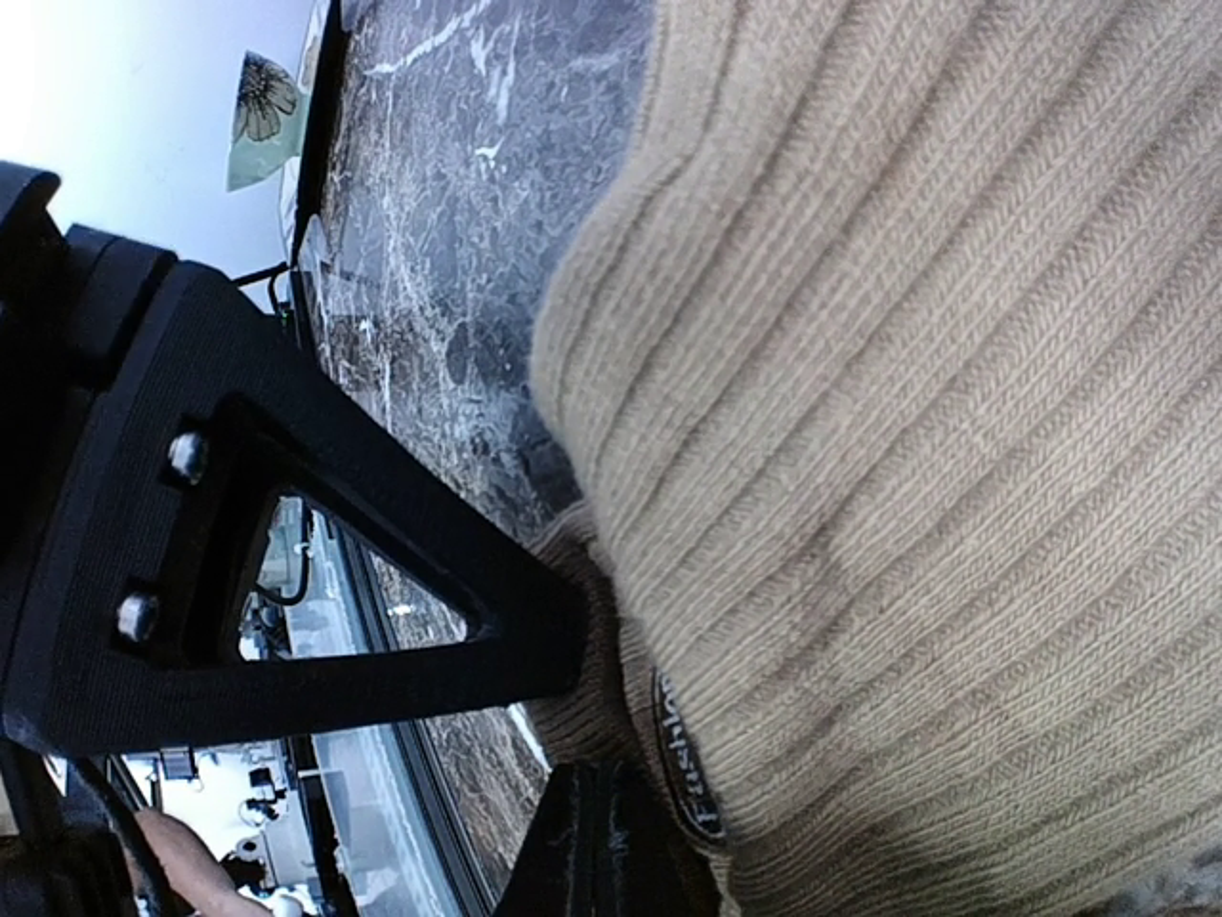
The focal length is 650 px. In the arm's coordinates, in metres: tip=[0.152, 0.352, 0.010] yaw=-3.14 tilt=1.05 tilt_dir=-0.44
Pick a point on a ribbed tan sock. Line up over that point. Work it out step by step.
Ribbed tan sock: at (875, 371)
Where the gripper would land: (595, 791)
Gap right in the image ≈ 0.046 m
Gap up in the image ≈ 0.061 m
Image right, in the arm's axes = (cos(yaw), sin(yaw)) = (cos(-3.14), sin(-3.14)) = (-1.000, -0.002)
Image up, in the arm's axes = (-sin(yaw), cos(yaw)) = (0.002, -1.000)
Move = gap right × image right + gap up × image up = 0.046 × (-1.000, -0.002) + 0.061 × (0.002, -1.000) = (-0.046, -0.061) m
Target = tip + move = (0.152, 0.352) + (-0.046, -0.061) = (0.106, 0.291) m
Distance to move = √((-0.046)² + (-0.061)²) = 0.076 m
Already lined up (within 0.02 m)? 0.076 ≥ 0.02, so no
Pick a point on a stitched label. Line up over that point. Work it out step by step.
Stitched label: at (684, 774)
Where the gripper would land: (595, 791)
Gap right in the image ≈ 0.016 m
Gap up in the image ≈ 0.009 m
Image right, in the arm's axes = (cos(yaw), sin(yaw)) = (cos(-3.14), sin(-3.14)) = (-1.000, -0.002)
Image up, in the arm's axes = (-sin(yaw), cos(yaw)) = (0.002, -1.000)
Move = gap right × image right + gap up × image up = 0.016 × (-1.000, -0.002) + 0.009 × (0.002, -1.000) = (-0.016, -0.009) m
Target = tip + move = (0.152, 0.352) + (-0.016, -0.009) = (0.136, 0.343) m
Distance to move = √((-0.016)² + (-0.009)²) = 0.018 m
Already lined up (within 0.02 m)? 0.018 < 0.02, so yes
